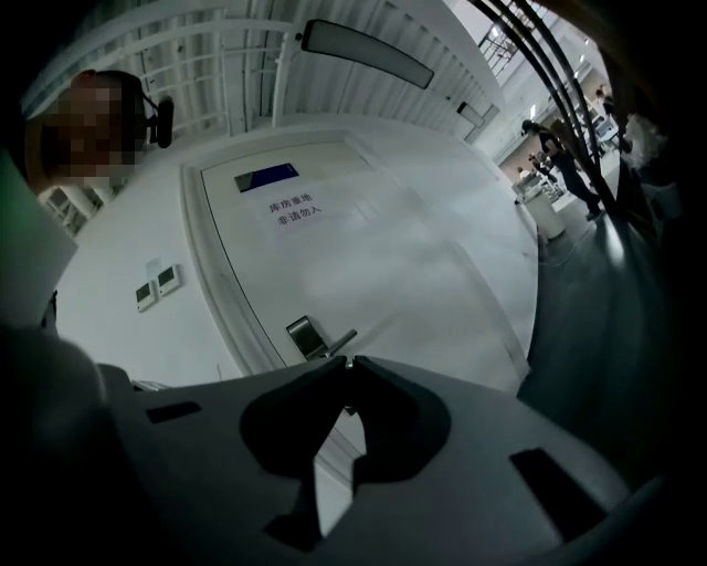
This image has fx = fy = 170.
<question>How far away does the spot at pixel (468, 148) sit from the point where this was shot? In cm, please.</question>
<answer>235.7</answer>
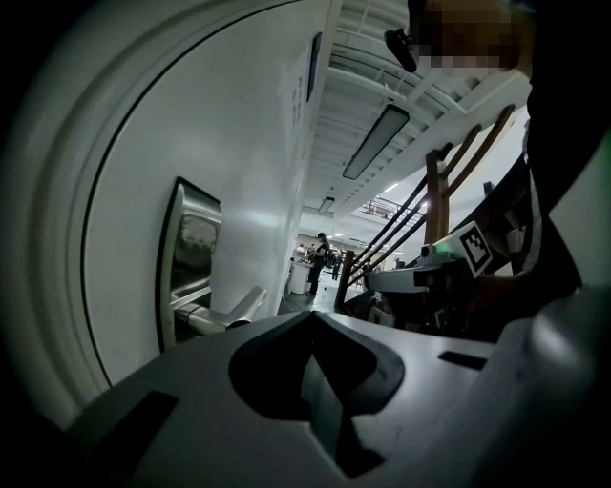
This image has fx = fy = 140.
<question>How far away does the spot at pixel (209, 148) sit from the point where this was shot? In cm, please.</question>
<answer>11.1</answer>
